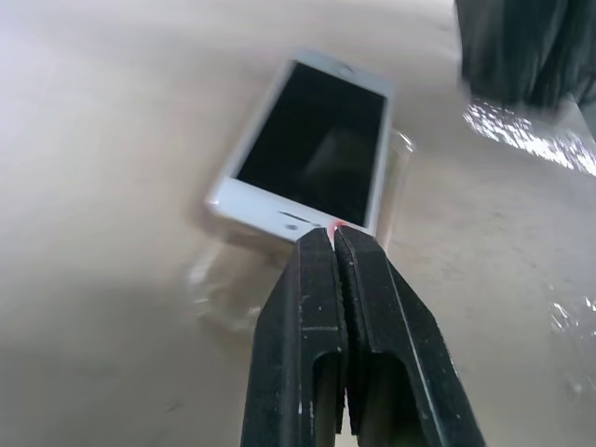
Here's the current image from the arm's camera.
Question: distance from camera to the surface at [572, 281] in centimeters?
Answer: 15.9

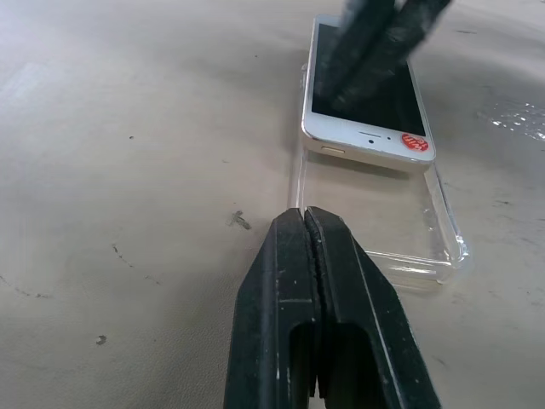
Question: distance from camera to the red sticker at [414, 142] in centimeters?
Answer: 13.2

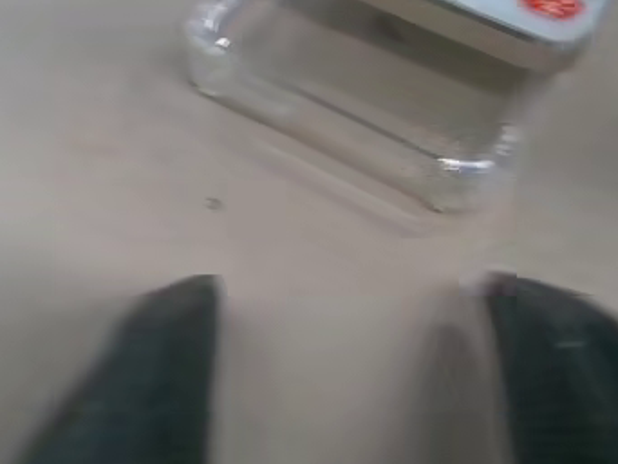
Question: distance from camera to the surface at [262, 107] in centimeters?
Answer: 12.3

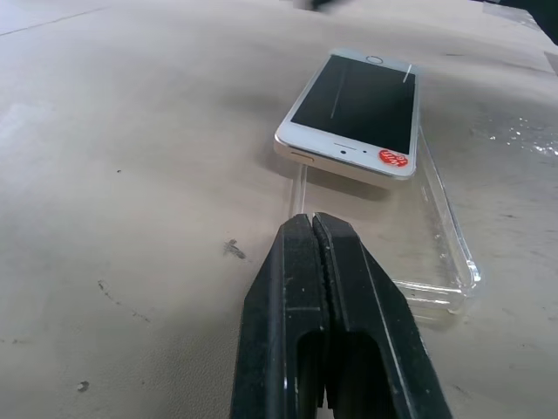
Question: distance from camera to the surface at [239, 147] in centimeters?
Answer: 14.9

